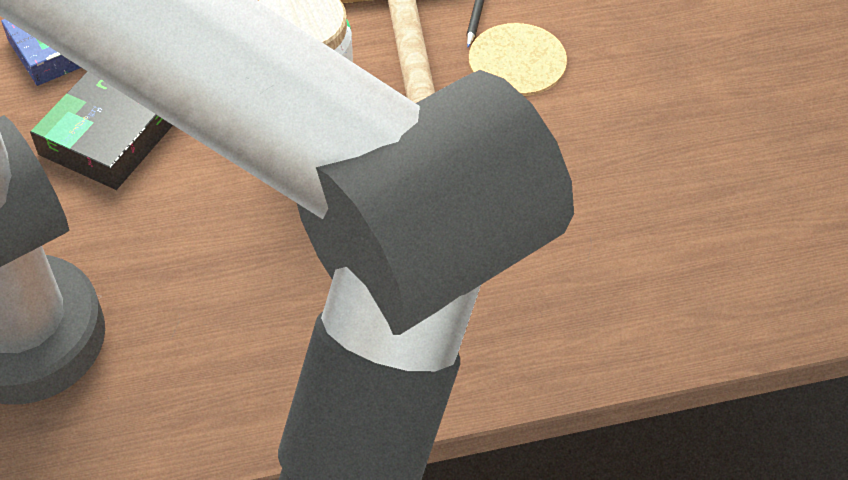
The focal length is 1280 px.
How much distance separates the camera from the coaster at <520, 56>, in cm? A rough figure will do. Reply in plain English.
114 centimeters from the camera.
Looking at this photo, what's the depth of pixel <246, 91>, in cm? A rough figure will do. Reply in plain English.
Looks like 54 centimeters.
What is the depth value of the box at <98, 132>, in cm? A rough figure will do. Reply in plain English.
104 centimeters, roughly.
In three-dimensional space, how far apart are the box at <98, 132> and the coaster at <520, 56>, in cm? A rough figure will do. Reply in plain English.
I get 37 centimeters.
